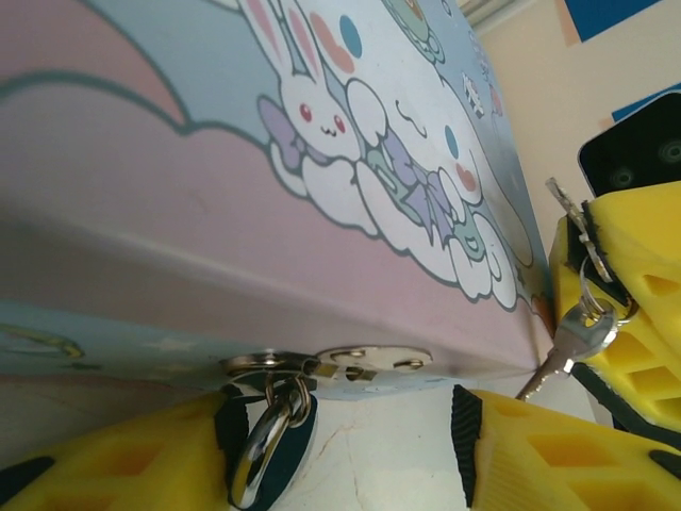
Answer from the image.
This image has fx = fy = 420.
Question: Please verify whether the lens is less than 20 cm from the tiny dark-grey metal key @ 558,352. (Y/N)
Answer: Y

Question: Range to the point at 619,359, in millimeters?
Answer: The point at 619,359 sits about 96 mm away.

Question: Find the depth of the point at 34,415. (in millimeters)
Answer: 78 mm from the camera.

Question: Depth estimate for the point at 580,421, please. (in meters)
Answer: The point at 580,421 sits about 0.073 m away.

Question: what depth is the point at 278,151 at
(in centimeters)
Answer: The point at 278,151 sits about 4.1 cm away.

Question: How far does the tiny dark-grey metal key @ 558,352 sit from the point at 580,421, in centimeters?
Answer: About 2.2 cm apart.

